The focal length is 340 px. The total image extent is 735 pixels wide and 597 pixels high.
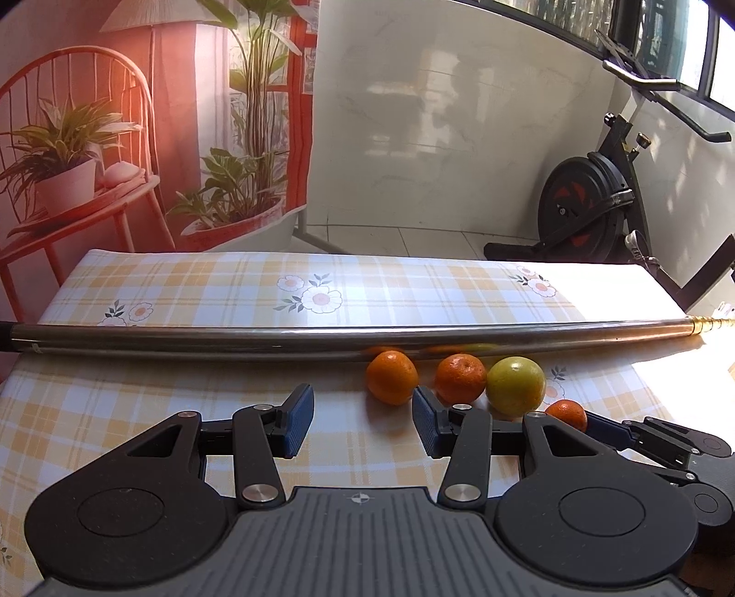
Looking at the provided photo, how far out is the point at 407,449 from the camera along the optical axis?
0.22 m

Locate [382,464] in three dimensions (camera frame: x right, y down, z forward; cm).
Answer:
(1.4, 10.1, 21.2)

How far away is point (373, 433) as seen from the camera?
229 millimetres

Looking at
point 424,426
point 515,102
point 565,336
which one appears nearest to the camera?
point 424,426

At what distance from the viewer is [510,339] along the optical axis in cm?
27.9

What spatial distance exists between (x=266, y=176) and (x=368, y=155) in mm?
471

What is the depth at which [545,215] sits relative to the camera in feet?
4.05

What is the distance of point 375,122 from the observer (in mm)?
1118

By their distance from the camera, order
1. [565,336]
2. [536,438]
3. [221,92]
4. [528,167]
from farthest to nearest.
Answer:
[528,167]
[221,92]
[565,336]
[536,438]

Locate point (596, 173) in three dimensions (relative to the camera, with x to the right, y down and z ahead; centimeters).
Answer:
(82.5, -48.5, 93.2)

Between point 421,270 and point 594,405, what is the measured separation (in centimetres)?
23.8

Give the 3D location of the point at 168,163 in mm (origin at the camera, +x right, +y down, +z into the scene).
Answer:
(-443, -338, 645)

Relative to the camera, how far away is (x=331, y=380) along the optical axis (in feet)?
0.85

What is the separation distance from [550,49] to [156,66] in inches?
53.16

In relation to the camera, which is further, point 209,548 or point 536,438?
point 536,438

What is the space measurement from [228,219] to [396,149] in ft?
2.29

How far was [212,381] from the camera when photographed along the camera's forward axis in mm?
242

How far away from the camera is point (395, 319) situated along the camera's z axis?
1.040 ft

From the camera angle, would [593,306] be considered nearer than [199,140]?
Yes

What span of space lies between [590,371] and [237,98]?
0.89 metres

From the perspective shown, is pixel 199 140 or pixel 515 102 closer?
pixel 199 140

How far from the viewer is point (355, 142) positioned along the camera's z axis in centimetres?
115.9

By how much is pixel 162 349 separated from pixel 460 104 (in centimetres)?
129.0
